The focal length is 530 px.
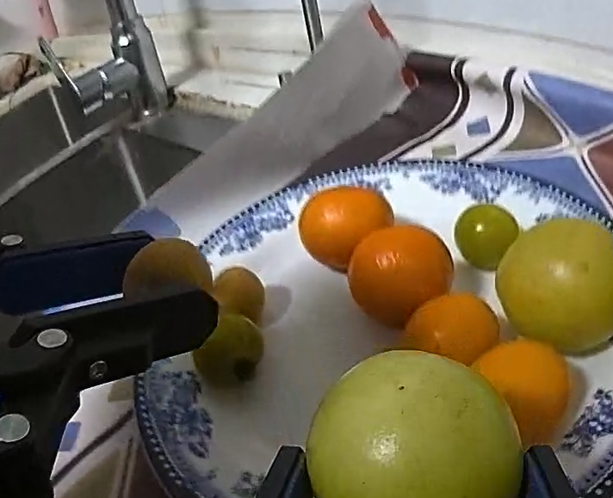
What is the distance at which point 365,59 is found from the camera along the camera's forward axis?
0.332 meters

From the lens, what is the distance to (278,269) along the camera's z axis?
253 mm

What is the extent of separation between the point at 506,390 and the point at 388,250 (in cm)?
7.0

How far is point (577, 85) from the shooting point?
10.74 inches

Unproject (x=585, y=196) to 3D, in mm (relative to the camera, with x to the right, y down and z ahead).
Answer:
(148, -32, 258)

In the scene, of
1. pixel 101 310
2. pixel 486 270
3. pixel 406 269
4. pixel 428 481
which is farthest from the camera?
pixel 486 270

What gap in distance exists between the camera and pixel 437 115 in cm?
34.9

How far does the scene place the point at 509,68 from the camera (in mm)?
300

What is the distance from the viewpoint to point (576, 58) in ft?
0.946

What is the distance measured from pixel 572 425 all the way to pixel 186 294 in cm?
12.7

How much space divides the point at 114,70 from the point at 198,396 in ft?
1.347

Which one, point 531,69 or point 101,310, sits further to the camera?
point 531,69

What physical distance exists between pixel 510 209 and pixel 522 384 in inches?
4.79

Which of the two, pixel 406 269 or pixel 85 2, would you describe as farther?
pixel 85 2

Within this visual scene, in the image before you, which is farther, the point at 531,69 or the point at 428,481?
the point at 531,69

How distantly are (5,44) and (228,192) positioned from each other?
2.902 feet

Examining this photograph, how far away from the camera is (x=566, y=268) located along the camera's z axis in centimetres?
16.2

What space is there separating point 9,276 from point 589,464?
183mm

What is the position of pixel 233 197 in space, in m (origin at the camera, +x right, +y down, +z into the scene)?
(-0.044, -0.031, 0.316)

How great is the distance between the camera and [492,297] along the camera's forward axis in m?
0.211

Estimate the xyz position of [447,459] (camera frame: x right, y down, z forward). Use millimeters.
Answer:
(26, 40, 92)

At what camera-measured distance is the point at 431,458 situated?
93 millimetres

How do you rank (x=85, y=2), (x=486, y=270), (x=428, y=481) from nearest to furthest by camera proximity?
1. (x=428, y=481)
2. (x=486, y=270)
3. (x=85, y=2)
